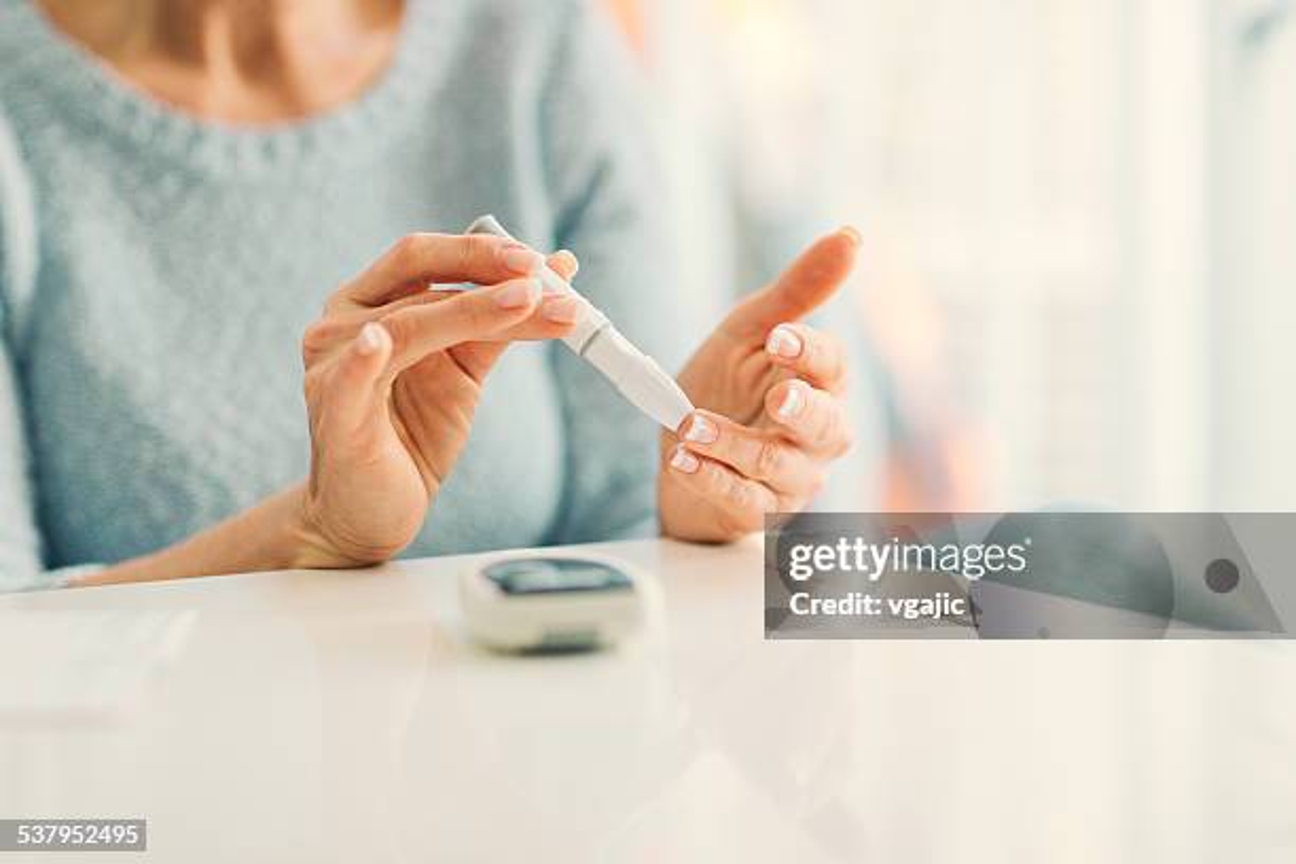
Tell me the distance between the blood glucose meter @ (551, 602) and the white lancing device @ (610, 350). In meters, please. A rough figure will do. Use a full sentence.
The segment joining the blood glucose meter @ (551, 602) and the white lancing device @ (610, 350) has a length of 0.13 m.
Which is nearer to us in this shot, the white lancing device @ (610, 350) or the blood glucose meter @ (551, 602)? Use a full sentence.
Between the white lancing device @ (610, 350) and the blood glucose meter @ (551, 602), the one more in the foreground is the blood glucose meter.
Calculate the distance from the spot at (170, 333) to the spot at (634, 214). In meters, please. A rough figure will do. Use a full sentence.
The spot at (634, 214) lies at a distance from the spot at (170, 333) of about 0.24 m.
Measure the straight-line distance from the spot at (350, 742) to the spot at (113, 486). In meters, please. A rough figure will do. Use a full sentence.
The segment joining the spot at (350, 742) and the spot at (113, 486) has a length of 0.38 m.
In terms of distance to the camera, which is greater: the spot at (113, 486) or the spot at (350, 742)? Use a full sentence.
Of the spot at (113, 486) and the spot at (350, 742), the one sitting further away is the spot at (113, 486).
